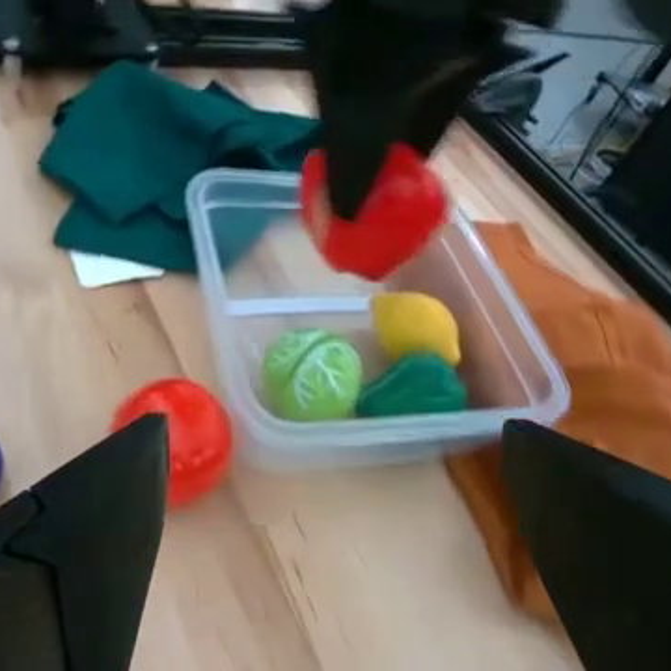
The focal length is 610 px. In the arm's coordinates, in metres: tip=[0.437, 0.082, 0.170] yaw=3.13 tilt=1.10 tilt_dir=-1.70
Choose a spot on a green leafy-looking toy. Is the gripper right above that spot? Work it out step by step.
Green leafy-looking toy: pixel (310, 356)
Where the gripper would land: below the image
Gap right in the image ≈ 0.034 m
Gap up in the image ≈ 0.133 m
Image right, in the arm's axes = (cos(yaw), sin(yaw)) = (cos(3.13), sin(3.13)) = (-1.000, 0.012)
Image up, in the arm's axes = (-sin(yaw), cos(yaw)) = (-0.012, -1.000)
Move = gap right * image right + gap up * image up = 0.034 * (-1.000, 0.012) + 0.133 * (-0.012, -1.000) = (-0.036, -0.133) m
Target = tip + move = (0.437, 0.082) + (-0.036, -0.133) = (0.401, -0.051) m
Distance to move = sqrt((-0.036)^2 + (-0.133)^2) = 0.138 m
Lined up (within 0.02 m)? 0.138 >= 0.02, so no
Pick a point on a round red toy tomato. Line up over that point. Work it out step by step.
Round red toy tomato: pixel (174, 397)
Where the gripper would land: below the image
Gap right in the image ≈ -0.027 m
Gap up in the image ≈ 0.098 m
Image right, in the arm's axes = (cos(yaw), sin(yaw)) = (cos(3.13), sin(3.13)) = (-1.000, 0.012)
Image up, in the arm's axes = (-sin(yaw), cos(yaw)) = (-0.012, -1.000)
Move = gap right * image right + gap up * image up = -0.027 * (-1.000, 0.012) + 0.098 * (-0.012, -1.000) = (0.026, -0.098) m
Target = tip + move = (0.437, 0.082) + (0.026, -0.098) = (0.463, -0.016) m
Distance to move = sqrt(0.026^2 + (-0.098)^2) = 0.101 m
Lined up before moving (within 0.02 m)? 0.101 >= 0.02, so no
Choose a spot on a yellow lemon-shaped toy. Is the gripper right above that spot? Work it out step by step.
Yellow lemon-shaped toy: pixel (414, 323)
Where the gripper would land: below the image
Gap right in the image ≈ 0.098 m
Gap up in the image ≈ 0.174 m
Image right, in the arm's axes = (cos(yaw), sin(yaw)) = (cos(3.13), sin(3.13)) = (-1.000, 0.012)
Image up, in the arm's axes = (-sin(yaw), cos(yaw)) = (-0.012, -1.000)
Move = gap right * image right + gap up * image up = 0.098 * (-1.000, 0.012) + 0.174 * (-0.012, -1.000) = (-0.100, -0.173) m
Target = tip + move = (0.437, 0.082) + (-0.100, -0.173) = (0.337, -0.091) m
Distance to move = sqrt((-0.100)^2 + (-0.173)^2) = 0.200 m
Lined up (within 0.02 m)? 0.200 >= 0.02, so no
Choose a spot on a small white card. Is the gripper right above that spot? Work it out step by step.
Small white card: pixel (103, 271)
Where the gripper would land: below the image
Gap right in the image ≈ -0.077 m
Gap up in the image ≈ 0.206 m
Image right, in the arm's axes = (cos(yaw), sin(yaw)) = (cos(3.13), sin(3.13)) = (-1.000, 0.012)
Image up, in the arm's axes = (-sin(yaw), cos(yaw)) = (-0.012, -1.000)
Move = gap right * image right + gap up * image up = -0.077 * (-1.000, 0.012) + 0.206 * (-0.012, -1.000) = (0.075, -0.207) m
Target = tip + move = (0.437, 0.082) + (0.075, -0.207) = (0.512, -0.125) m
Distance to move = sqrt(0.075^2 + (-0.207)^2) = 0.220 m
Lined up (within 0.02 m)? 0.220 >= 0.02, so no
